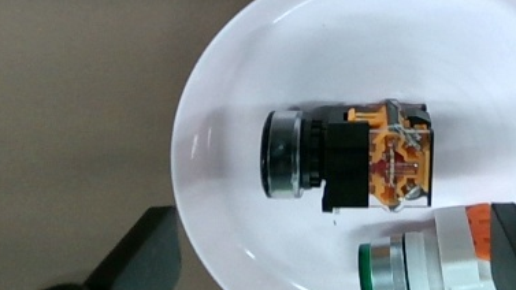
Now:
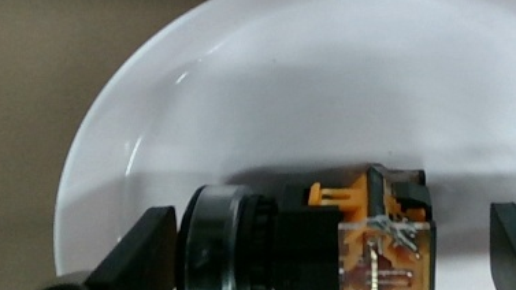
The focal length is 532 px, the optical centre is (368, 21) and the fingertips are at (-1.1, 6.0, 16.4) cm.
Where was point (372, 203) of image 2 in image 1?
[391, 119]
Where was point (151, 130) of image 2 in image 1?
[235, 75]
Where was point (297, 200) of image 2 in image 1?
[340, 118]
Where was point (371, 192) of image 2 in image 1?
[389, 113]
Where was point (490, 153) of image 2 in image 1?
[472, 93]
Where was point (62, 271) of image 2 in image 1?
[176, 174]
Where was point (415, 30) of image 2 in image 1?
[422, 5]
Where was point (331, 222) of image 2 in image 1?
[364, 130]
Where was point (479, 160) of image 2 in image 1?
[464, 97]
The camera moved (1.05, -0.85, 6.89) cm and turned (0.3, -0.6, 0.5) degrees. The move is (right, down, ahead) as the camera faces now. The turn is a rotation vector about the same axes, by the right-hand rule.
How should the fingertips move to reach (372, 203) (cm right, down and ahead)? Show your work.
Match in image 1: (391, 119)
Lens distortion: small
With the camera's turn undone = (391, 119) rotated by (-0.3, 0.6, -0.5) degrees = (397, 122)
Parallax in y = 122 - 203 = -81 px
Pixels from centre = 122 - 21 = 101 px
Depth = (focal length × move down - pixels from centre × move ahead) / parallax = (532 × (-0.85) - 101 × 6.89) / (-81) = (-452.2 - 695.89) / (-81) = -1148.09 / (-81) = 14.2 cm
Right of the camera = (x - centre x) × depth / focal length = (372 - 368) × 14.2 / 532 = 0.1 cm
Down from the camera = (y - centre y) × depth / focal length = (203 - 21) × 14.2 / 532 = 4.9 cm
From the fingertips = (right, down, depth) - fingertips = (0.1, 4.9, 14.2) - (-1.1, 6.0, 16.4) = (1.2, -1.1, -2.2) cm
Between the fingers? maybe
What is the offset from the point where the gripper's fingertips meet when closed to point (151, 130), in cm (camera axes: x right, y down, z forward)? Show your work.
Match in image 1: (235, 75)
Lens distortion: small
With the camera's turn undone = (235, 75) rotated by (-0.3, 0.6, -0.5) degrees = (241, 79)
Parallax in x = 241 - 151 = 90 px
Pixels from centre = 241 - 368 = -127 px
Depth = (focal length × move right - pixels from centre × move ahead) / parallax = (532 × 1.05 - (-127) × 6.89) / 90 = (558.6 - (-875.03)) / 90 = 1433.63 / 90 = 15.9 cm
Right of the camera = (x - centre x) × depth / focal length = (151 - 368) × 15.9 / 532 = -6.5 cm
Down from the camera = (y - centre y) × depth / focal length = (130 - 21) × 15.9 / 532 = 3.3 cm
From the fingertips = (right, down, depth) - fingertips = (-6.5, 3.3, 15.9) - (-1.1, 6.0, 16.4) = (-5.4, -2.7, -0.5) cm
Between the fingers? no
